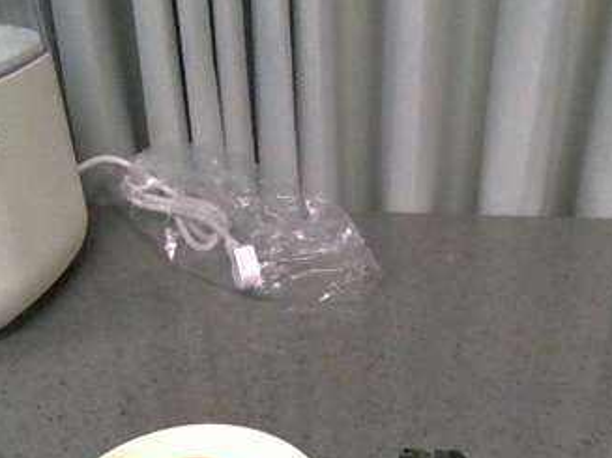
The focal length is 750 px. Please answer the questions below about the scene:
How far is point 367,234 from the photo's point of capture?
2.122ft

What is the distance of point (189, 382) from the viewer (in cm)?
45.7

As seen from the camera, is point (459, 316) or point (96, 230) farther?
point (96, 230)

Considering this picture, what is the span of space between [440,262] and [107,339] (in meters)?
0.26

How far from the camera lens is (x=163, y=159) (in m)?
0.64

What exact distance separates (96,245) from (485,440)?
1.231ft

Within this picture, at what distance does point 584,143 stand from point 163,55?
37.8 cm

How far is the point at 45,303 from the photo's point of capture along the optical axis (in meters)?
0.55

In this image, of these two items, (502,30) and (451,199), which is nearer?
(502,30)

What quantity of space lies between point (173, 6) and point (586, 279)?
1.294 feet

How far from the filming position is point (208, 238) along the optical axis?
58.5cm

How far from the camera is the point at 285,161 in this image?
2.223 feet

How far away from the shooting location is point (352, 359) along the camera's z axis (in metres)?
0.47

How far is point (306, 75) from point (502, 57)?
0.545 ft

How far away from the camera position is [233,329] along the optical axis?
51.2cm

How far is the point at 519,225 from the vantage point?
25.73 inches

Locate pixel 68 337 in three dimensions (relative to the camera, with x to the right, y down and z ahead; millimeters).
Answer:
(-160, 74, 508)

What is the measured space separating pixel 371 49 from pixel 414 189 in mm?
130

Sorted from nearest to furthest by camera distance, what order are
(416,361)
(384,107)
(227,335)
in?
(416,361)
(227,335)
(384,107)

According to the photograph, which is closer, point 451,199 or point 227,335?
point 227,335

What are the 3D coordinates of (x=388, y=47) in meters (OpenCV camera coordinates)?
(0.070, -0.153, 0.645)

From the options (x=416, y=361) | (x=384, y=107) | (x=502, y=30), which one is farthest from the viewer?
(x=384, y=107)

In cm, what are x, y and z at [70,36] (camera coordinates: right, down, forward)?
(-19.1, -15.5, 63.6)
